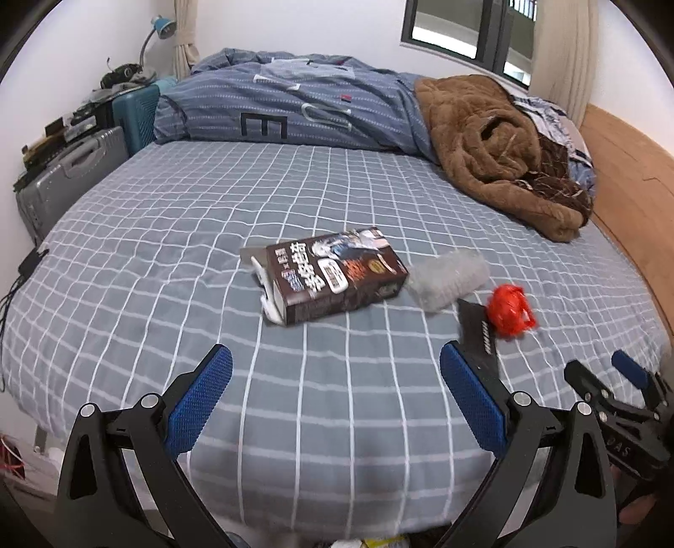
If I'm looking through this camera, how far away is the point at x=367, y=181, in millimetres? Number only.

596

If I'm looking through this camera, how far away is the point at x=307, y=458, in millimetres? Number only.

180

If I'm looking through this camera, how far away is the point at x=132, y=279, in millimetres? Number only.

284

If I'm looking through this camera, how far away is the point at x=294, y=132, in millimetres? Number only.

705

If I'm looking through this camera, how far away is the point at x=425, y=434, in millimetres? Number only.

199

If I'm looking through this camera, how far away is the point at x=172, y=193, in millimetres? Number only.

464

